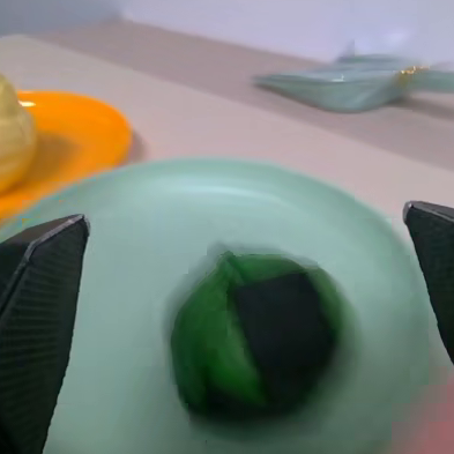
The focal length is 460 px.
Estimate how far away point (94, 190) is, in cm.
26.2
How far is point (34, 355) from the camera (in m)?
0.069
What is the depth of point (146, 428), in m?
0.143
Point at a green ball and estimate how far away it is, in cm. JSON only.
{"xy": [244, 364], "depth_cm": 14.6}
